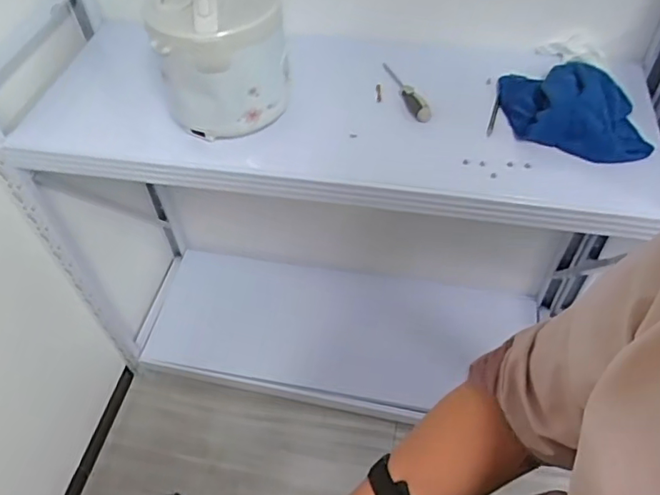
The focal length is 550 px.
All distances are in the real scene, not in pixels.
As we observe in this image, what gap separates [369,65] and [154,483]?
1.26 metres

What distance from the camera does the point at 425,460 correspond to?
1.647 ft

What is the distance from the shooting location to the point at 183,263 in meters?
1.79

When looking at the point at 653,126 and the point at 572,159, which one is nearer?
the point at 572,159

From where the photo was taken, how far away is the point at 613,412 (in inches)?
11.36

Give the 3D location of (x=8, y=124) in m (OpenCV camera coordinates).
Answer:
(-0.762, -0.291, 1.315)

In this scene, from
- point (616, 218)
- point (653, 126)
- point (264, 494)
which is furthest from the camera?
point (264, 494)

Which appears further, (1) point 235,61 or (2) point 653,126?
(2) point 653,126

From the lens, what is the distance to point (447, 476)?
1.594ft

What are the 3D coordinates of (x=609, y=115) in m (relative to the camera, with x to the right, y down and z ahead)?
(0.440, -0.207, 0.873)

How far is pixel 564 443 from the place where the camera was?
39.2 centimetres

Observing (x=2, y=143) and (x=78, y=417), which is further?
(x=78, y=417)

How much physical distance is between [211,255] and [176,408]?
480 millimetres

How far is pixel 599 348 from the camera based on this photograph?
0.35m

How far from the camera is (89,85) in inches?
53.20

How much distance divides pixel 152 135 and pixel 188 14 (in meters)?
0.64

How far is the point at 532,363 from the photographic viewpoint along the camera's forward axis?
423 millimetres

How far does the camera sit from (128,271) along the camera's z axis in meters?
1.81

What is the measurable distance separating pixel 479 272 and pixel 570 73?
0.94 m

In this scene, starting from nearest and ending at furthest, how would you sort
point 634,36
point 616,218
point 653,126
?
point 616,218
point 634,36
point 653,126

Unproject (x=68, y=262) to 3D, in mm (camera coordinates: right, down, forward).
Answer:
(-601, 35, 1277)

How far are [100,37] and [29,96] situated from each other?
0.22m

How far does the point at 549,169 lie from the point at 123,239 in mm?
1316
